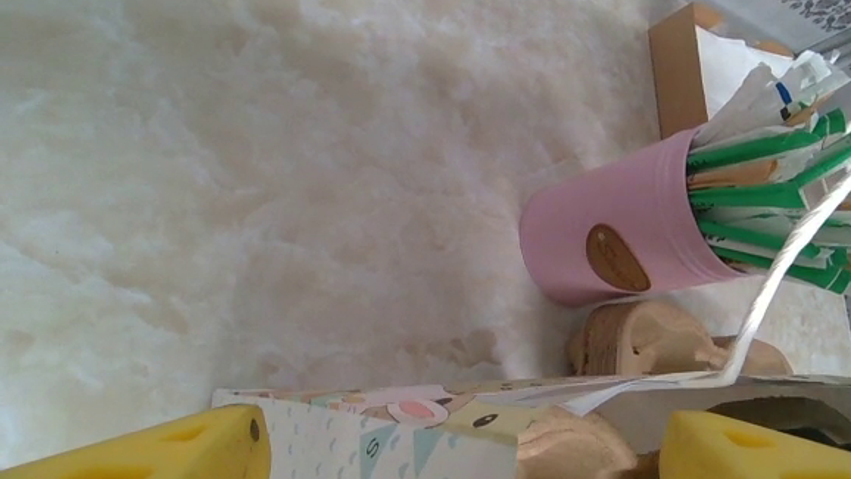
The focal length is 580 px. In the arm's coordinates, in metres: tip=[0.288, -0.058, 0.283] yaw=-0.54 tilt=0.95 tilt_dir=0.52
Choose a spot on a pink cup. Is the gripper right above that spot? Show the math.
Pink cup: pixel (610, 233)
Going straight down, the gripper lands at: (176, 424)
Gap right in the image ≈ 0.233 m
Gap up in the image ≈ 0.125 m
Image right, in the arm's axes = (cos(yaw), sin(yaw)) = (cos(-0.54), sin(-0.54)) = (0.858, -0.514)
Image up, in the arm's axes = (-sin(yaw), cos(yaw)) = (0.514, 0.858)
Move = gap right × image right + gap up × image up = 0.233 × (0.858, -0.514) + 0.125 × (0.514, 0.858) = (0.264, -0.013) m
Goal = tip + move = (0.288, -0.058) + (0.264, -0.013) = (0.552, -0.071) m
Length of the move = √(0.264² + (-0.013)²) = 0.264 m
Lined up (within 0.02 m)? 0.264 ≥ 0.02, so no
